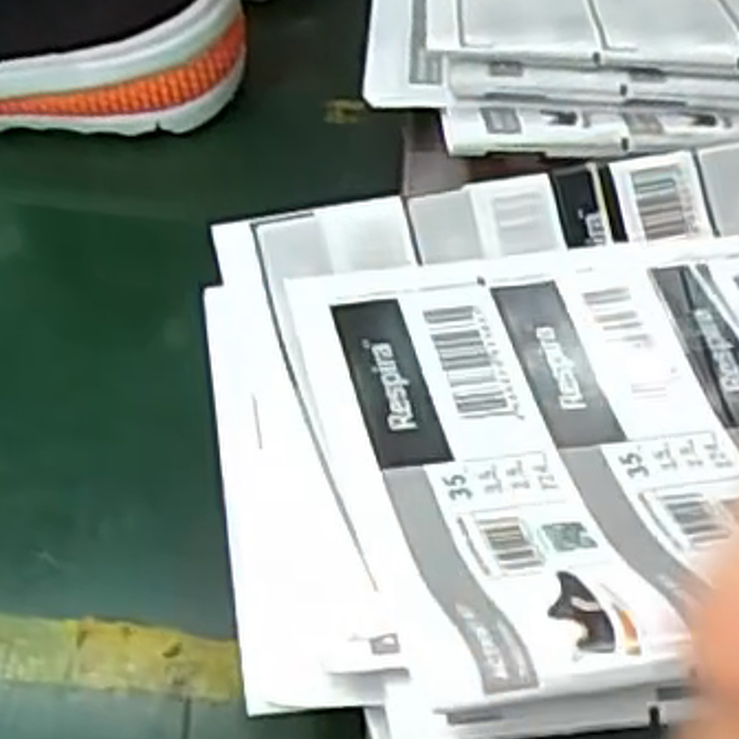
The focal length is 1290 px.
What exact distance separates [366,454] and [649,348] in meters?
0.081

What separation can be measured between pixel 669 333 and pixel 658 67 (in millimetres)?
107

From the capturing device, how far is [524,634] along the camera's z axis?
0.827 ft

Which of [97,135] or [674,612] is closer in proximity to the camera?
[674,612]

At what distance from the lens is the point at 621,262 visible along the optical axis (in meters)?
0.352

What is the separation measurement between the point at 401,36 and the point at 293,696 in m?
0.261

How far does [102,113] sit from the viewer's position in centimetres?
45.3

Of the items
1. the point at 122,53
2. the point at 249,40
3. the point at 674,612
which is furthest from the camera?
the point at 249,40

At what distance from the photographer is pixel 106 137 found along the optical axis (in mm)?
463

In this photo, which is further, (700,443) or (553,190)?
(553,190)

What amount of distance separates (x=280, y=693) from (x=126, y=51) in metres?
0.249

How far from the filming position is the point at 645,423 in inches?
12.49

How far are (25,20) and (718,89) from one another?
22.5 cm

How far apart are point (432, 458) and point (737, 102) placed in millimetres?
177

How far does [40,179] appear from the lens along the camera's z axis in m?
0.473

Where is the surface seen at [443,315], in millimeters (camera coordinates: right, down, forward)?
(19, -14, 335)

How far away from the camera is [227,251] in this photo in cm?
36.0

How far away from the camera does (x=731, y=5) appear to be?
1.398 ft

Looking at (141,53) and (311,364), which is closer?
(311,364)

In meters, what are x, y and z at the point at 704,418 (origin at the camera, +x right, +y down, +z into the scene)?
(0.081, 0.012, 0.318)

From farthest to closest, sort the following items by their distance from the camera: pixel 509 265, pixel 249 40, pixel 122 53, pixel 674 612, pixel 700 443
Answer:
1. pixel 249 40
2. pixel 122 53
3. pixel 509 265
4. pixel 700 443
5. pixel 674 612

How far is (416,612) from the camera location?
0.872ft

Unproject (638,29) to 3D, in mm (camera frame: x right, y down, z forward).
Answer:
(85, -108, 416)
